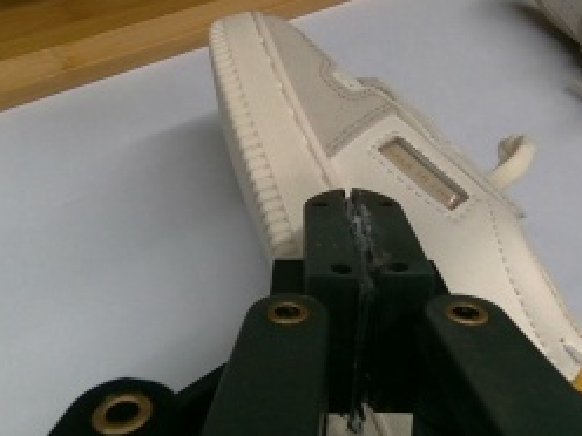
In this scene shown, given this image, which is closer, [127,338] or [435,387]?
[435,387]

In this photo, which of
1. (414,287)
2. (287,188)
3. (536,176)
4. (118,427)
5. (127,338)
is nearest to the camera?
(118,427)

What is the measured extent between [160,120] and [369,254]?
0.158m

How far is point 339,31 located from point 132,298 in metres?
0.180

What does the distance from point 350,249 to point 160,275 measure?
0.108m

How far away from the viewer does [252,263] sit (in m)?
0.183

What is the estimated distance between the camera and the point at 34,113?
0.217 metres

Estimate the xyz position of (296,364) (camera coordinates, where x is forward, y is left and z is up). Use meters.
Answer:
(0.062, -0.001, -0.018)

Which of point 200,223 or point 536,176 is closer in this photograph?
point 200,223

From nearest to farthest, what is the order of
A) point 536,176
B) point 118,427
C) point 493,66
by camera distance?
point 118,427 → point 536,176 → point 493,66

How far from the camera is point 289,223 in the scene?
0.382 ft

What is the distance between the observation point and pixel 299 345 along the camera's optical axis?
66mm

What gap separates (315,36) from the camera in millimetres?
266

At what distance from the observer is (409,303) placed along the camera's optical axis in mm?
78

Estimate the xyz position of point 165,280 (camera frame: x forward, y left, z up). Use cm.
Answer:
(17.7, 4.3, -2.1)

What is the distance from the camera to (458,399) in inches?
2.40

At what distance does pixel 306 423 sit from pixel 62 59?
0.722ft

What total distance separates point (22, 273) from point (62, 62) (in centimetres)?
10.1

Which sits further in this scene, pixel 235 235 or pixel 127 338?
pixel 235 235

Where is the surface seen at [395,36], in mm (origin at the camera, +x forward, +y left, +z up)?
(273, -57, 99)

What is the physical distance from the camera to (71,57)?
0.226 meters

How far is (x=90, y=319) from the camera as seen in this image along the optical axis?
0.166 meters

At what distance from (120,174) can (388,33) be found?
0.536 ft
